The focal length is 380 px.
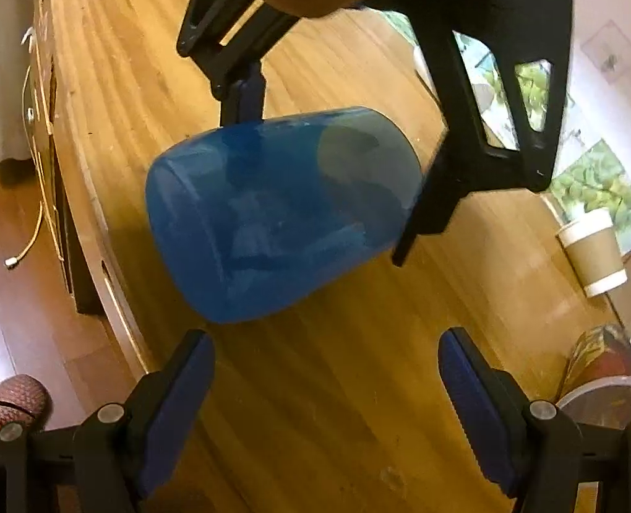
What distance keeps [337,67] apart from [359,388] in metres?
0.260

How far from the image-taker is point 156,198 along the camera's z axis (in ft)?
0.389

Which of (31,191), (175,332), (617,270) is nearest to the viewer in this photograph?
(175,332)

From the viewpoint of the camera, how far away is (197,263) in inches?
4.41

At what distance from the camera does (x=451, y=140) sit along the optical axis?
0.112 metres

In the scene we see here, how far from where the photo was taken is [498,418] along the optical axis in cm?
7.3

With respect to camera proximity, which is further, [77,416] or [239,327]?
[77,416]

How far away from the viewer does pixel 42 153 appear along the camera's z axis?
447 mm

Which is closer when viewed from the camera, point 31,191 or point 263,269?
point 263,269

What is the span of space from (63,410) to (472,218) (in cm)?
80.8

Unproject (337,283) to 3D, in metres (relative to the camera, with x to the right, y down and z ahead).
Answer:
(0.010, 0.013, 0.182)

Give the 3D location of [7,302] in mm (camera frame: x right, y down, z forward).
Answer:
(-686, 114, 645)

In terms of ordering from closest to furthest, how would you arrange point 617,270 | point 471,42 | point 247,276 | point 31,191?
point 247,276 → point 617,270 → point 471,42 → point 31,191

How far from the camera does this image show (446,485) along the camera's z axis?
0.501ft

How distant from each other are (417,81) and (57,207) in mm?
483

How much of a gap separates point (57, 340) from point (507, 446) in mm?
867

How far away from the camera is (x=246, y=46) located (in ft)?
0.418

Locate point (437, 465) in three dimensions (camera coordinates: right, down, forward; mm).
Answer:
(56, 100, 156)

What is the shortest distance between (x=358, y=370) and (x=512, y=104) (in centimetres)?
12.3

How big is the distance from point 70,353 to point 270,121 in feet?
2.598

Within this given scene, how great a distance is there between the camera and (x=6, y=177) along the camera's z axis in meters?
0.761

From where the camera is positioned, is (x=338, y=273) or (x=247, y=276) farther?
(x=338, y=273)

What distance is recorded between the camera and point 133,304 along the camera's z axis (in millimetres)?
129
